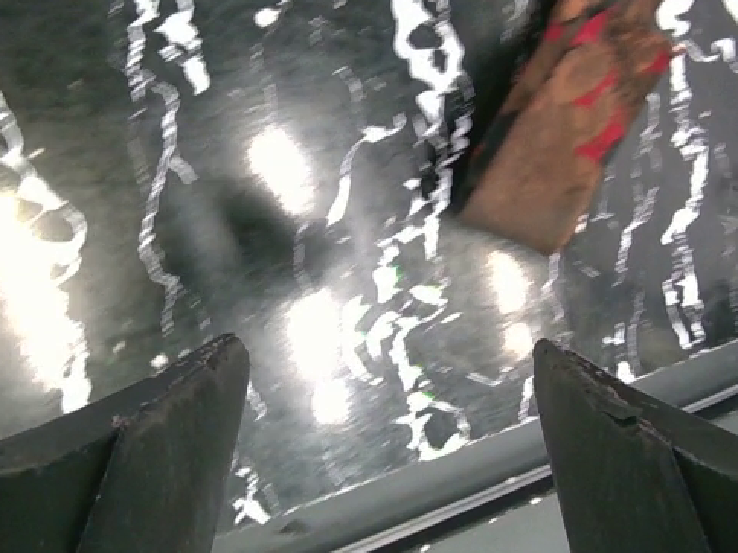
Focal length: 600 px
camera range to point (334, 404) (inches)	10
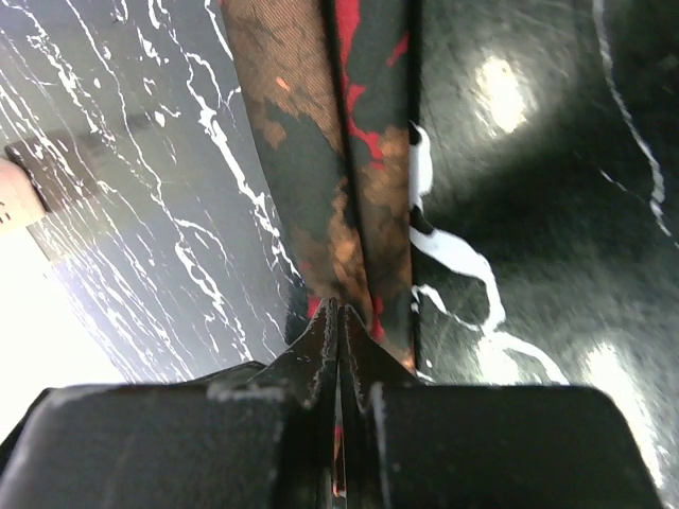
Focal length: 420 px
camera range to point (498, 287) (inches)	5
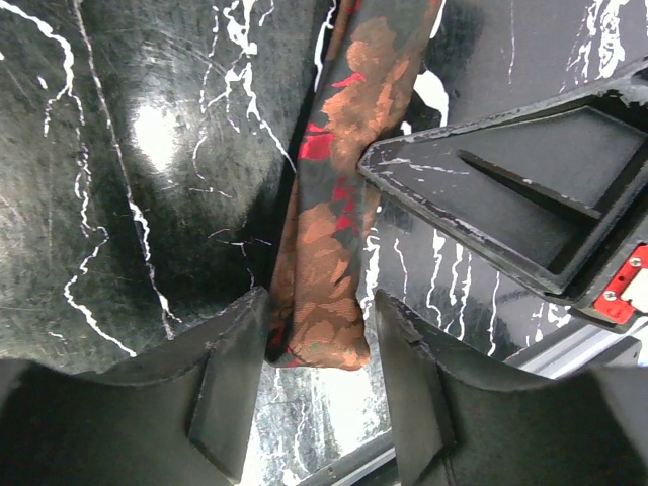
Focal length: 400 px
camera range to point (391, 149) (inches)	6
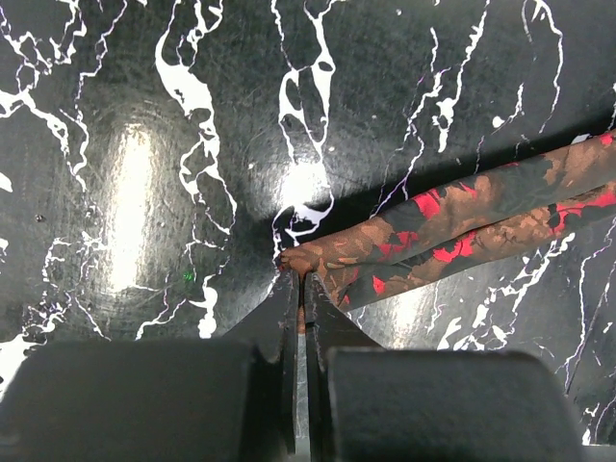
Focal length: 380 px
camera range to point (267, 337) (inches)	3
